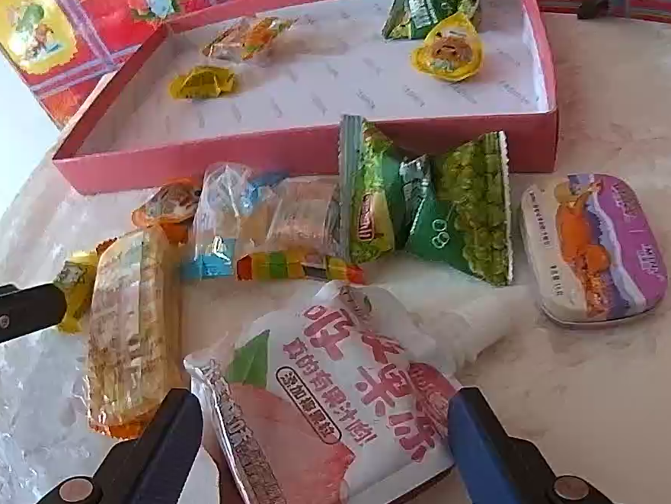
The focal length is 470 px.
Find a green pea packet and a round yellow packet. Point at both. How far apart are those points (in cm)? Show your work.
Green pea packet: pixel (438, 207), depth ≈ 15.2 cm
Round yellow packet: pixel (450, 52), depth ≈ 21.4 cm
Offset across the image ≈ 9.4 cm
Depth offset = 21.4 − 15.2 = 6.2 cm
Total distance = √(offset across the image² + depth offset²) = √(9.4² + 6.2²) = 11.3 cm
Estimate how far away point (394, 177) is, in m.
0.16
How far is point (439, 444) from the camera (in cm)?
11.2
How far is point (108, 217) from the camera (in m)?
0.25
